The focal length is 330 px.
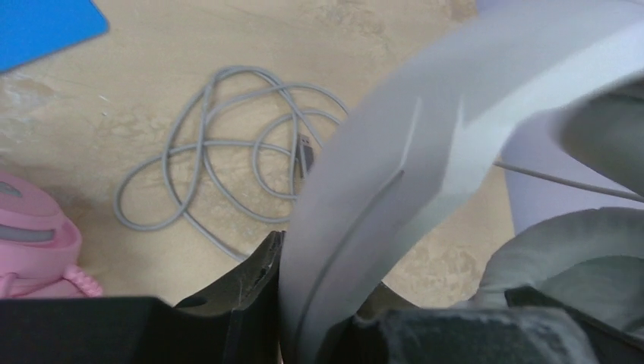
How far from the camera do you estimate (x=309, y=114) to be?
332mm

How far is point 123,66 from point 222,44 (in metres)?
0.09

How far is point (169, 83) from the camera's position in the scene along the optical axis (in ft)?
0.91

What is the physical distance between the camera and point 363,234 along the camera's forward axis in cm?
6.9

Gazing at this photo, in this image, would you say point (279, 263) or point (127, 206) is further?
point (127, 206)

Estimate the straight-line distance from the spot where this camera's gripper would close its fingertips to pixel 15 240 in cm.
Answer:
15.1

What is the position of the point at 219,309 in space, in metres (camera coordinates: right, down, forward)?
(-0.021, 0.025, 0.065)

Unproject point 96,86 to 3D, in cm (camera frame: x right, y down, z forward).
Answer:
(-18.3, -7.9, 25.6)

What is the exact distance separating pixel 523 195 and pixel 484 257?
0.11 meters

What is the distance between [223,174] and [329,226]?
0.23 metres

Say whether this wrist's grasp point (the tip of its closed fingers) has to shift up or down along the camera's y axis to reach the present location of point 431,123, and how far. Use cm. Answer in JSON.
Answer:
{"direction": "up", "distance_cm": 3.8}

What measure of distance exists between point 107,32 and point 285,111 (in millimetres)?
159

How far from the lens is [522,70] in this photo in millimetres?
60

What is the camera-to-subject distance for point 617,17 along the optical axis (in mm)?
57

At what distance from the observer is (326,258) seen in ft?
0.24

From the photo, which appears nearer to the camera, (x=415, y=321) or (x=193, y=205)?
(x=415, y=321)

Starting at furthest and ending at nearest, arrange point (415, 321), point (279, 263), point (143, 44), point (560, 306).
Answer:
1. point (143, 44)
2. point (560, 306)
3. point (279, 263)
4. point (415, 321)

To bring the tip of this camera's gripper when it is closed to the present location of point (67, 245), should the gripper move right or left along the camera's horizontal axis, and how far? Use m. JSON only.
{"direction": "left", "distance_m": 0.147}

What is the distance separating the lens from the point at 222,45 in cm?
30.1

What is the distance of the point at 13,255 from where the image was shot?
0.16 metres

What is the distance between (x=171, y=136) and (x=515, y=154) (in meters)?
0.43

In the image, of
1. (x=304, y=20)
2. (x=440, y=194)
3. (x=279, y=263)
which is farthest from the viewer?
(x=304, y=20)

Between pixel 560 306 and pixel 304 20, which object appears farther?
pixel 304 20

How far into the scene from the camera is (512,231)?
0.44 metres

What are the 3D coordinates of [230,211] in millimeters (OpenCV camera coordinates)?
(-86, 24, 291)

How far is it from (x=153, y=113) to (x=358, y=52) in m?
0.22

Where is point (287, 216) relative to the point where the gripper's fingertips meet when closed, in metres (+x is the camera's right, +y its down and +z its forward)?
(-0.030, 0.005, 0.162)
